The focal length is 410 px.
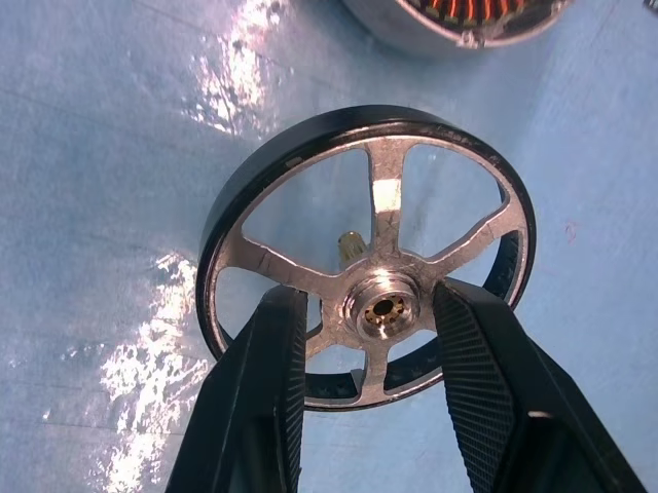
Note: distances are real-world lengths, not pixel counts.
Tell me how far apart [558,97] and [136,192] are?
16.6 cm

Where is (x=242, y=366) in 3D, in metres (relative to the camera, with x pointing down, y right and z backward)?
(0.020, -0.014, -0.068)

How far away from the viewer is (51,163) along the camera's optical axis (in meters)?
0.121

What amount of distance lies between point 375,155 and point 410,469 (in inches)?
7.64

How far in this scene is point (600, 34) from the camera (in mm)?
162

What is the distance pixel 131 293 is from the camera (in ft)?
0.464

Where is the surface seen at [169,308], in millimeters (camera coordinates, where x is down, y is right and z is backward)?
(23, -57, -148)

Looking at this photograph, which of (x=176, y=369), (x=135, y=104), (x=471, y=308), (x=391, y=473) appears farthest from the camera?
(x=391, y=473)

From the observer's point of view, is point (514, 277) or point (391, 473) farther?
point (391, 473)

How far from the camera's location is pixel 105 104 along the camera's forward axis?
0.399ft

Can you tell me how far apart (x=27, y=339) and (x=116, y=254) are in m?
0.041

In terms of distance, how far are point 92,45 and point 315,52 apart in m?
0.067

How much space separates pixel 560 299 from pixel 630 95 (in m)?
0.098

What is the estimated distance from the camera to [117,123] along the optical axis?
12.5 cm

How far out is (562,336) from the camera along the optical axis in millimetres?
215

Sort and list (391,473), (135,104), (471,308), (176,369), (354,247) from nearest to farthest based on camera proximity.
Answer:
(471,308) < (354,247) < (135,104) < (176,369) < (391,473)

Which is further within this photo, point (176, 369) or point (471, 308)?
point (176, 369)

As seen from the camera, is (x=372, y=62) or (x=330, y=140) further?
(x=372, y=62)

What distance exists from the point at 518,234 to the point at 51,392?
0.160 m

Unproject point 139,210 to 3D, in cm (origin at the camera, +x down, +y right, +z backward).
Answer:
(-1.2, -6.2, -13.5)

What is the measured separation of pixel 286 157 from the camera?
0.079m

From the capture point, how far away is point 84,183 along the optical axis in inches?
4.96

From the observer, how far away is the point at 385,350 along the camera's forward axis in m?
0.104
